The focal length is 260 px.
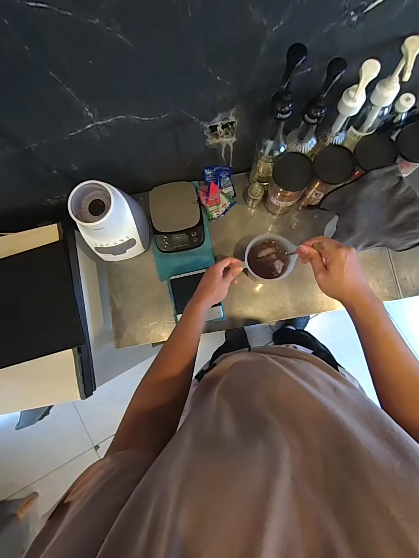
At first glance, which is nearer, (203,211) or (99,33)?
(99,33)

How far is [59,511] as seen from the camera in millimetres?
266

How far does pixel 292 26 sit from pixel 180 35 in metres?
0.17

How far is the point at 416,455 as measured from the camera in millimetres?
228

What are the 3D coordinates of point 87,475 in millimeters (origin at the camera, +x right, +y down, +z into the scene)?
(-135, 217, 288)

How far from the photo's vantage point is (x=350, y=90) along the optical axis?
1.655 ft

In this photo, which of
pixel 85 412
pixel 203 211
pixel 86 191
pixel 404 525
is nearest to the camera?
pixel 404 525

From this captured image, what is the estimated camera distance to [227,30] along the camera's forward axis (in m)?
0.39

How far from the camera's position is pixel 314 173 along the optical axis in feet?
1.98

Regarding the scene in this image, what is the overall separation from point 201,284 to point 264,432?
1.203 feet

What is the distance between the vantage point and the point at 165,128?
565 millimetres

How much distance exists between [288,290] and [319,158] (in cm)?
34.3

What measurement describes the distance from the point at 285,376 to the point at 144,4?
516mm

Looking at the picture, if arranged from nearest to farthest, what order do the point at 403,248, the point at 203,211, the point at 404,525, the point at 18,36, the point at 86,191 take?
the point at 404,525 → the point at 18,36 → the point at 403,248 → the point at 86,191 → the point at 203,211

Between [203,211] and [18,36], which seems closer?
[18,36]

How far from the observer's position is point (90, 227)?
653 mm

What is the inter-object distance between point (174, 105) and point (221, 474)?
22.95 inches

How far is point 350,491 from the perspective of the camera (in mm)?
202

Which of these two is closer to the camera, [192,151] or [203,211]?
[192,151]

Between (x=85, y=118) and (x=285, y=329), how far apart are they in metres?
1.17

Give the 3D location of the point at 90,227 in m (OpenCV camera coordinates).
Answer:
(-0.296, -0.129, 0.651)

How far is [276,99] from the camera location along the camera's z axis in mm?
478

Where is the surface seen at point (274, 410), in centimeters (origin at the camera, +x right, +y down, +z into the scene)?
(7.1, 14.4, 28.5)
